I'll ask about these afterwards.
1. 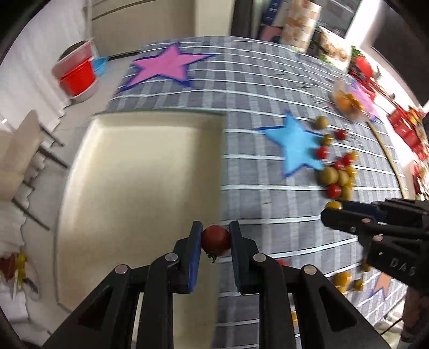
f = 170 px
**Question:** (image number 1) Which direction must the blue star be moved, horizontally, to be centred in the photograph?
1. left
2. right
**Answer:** 1.

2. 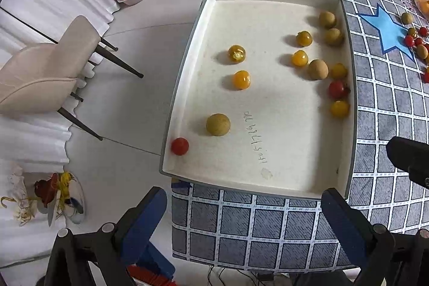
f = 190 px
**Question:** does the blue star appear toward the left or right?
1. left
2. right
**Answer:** 2.

